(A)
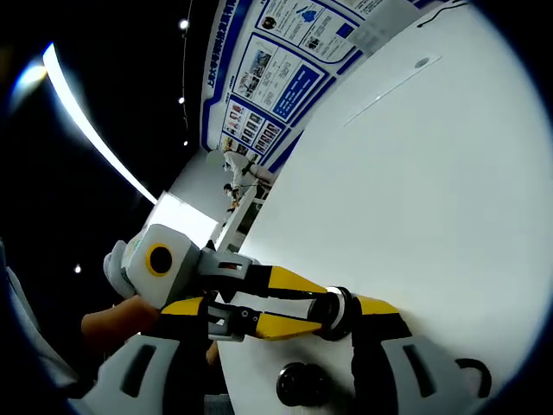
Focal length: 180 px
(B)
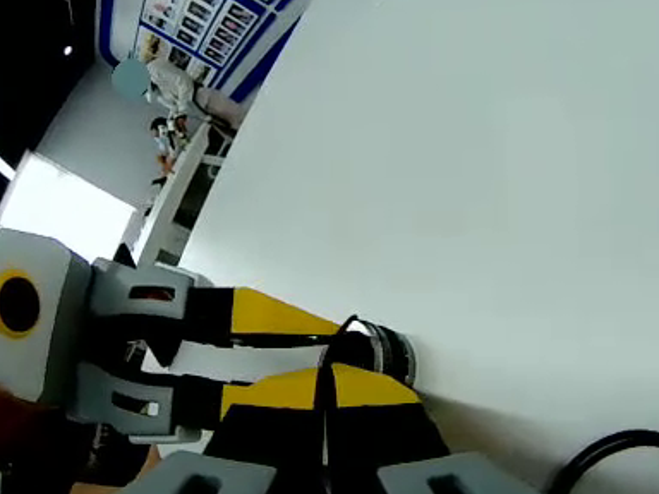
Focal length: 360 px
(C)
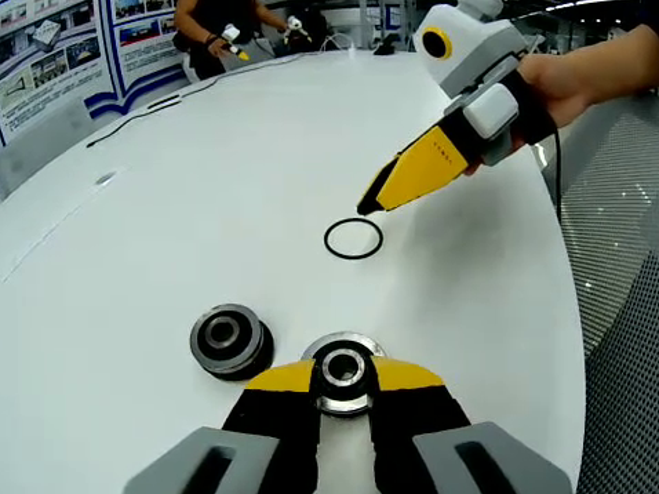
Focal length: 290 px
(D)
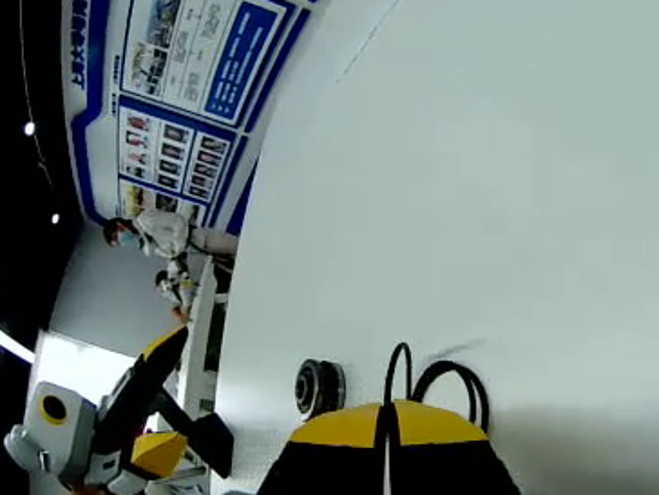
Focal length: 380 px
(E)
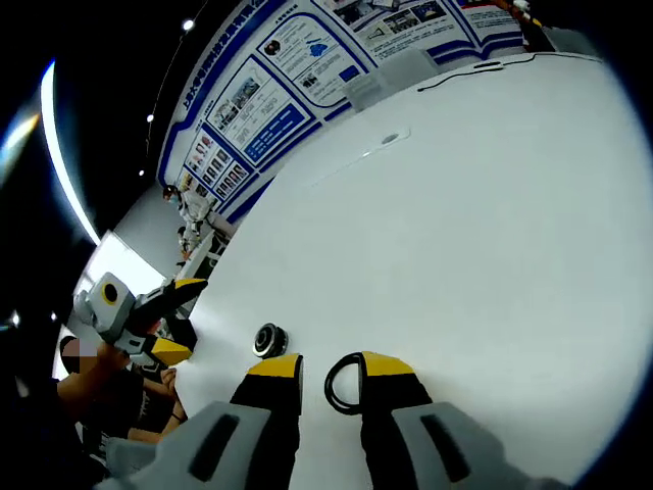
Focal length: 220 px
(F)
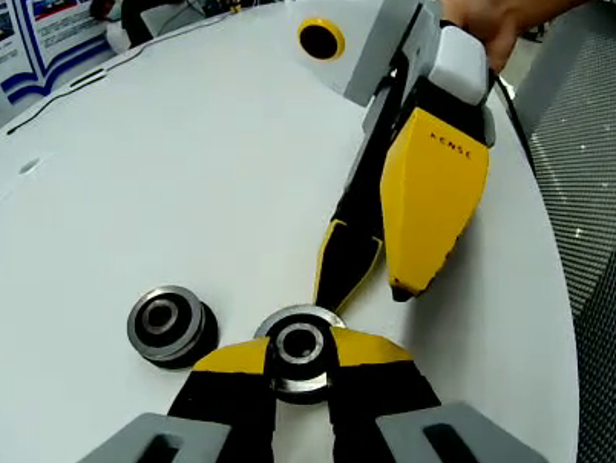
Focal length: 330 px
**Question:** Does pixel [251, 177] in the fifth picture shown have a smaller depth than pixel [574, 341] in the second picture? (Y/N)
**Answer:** N.

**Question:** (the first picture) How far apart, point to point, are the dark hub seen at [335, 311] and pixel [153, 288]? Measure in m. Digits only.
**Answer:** 0.134

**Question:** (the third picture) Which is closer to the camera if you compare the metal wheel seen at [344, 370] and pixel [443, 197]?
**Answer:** metal wheel seen at [344, 370]

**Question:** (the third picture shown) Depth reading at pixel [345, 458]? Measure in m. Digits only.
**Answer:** 0.106

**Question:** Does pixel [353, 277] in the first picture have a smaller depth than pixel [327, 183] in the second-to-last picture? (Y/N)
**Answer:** Y.

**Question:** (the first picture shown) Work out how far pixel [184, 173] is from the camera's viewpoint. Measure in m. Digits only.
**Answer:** 4.066

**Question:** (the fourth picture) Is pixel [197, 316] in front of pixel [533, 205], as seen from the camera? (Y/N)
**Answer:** N.

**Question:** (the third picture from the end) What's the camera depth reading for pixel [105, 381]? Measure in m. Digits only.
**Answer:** 3.519

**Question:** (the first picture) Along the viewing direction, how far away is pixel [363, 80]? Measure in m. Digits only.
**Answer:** 0.426

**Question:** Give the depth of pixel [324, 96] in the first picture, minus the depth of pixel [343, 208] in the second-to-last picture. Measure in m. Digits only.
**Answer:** 1.579

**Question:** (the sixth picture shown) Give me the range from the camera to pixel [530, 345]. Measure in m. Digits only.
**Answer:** 0.123

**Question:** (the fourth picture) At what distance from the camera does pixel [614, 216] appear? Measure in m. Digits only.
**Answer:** 0.089

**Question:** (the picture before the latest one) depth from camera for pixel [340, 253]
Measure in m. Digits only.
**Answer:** 0.250

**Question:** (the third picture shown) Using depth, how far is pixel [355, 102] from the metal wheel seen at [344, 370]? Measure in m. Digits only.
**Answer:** 0.471

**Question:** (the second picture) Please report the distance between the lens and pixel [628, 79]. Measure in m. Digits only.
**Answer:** 0.092

